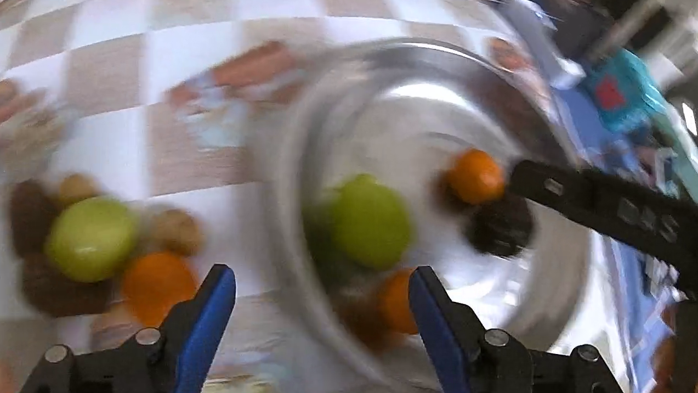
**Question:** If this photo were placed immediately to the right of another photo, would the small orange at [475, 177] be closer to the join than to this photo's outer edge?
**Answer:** No.

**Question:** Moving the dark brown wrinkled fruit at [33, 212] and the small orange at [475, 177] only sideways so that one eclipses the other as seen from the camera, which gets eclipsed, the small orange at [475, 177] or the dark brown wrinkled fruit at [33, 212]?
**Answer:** The small orange.

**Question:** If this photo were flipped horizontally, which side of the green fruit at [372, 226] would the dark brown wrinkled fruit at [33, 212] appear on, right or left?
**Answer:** Right.

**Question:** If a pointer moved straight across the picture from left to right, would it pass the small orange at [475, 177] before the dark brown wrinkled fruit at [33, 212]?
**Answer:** No.

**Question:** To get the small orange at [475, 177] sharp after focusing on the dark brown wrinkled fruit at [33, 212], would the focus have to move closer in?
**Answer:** No.

